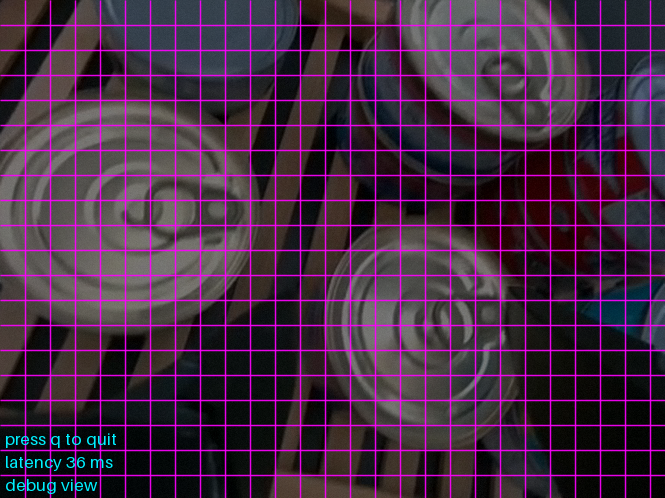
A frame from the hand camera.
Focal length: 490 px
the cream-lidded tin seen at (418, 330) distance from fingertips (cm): 9
